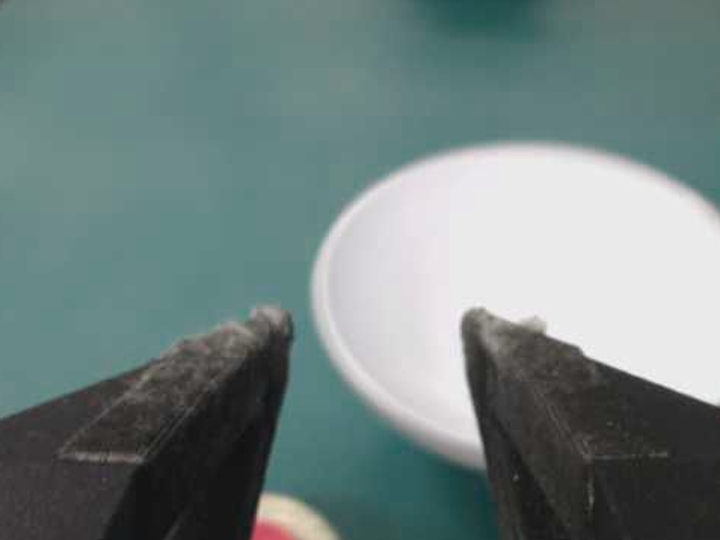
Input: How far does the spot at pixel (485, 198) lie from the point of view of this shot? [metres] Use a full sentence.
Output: The range from the camera to the spot at pixel (485, 198) is 0.40 m.
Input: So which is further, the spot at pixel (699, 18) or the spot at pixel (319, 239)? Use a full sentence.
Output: Seen from the camera, of the spot at pixel (699, 18) and the spot at pixel (319, 239) the further one is the spot at pixel (699, 18).
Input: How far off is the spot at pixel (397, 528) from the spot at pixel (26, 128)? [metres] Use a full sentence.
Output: The Euclidean distance from the spot at pixel (26, 128) to the spot at pixel (397, 528) measures 0.33 m.
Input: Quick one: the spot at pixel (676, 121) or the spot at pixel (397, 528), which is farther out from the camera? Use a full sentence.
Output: Of the spot at pixel (397, 528) and the spot at pixel (676, 121), the camera is farther from the spot at pixel (676, 121).
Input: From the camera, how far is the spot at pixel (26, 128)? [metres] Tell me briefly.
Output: The depth of the spot at pixel (26, 128) is 0.55 m.
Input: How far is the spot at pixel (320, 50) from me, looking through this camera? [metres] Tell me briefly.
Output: The spot at pixel (320, 50) sits 0.59 m from the camera.
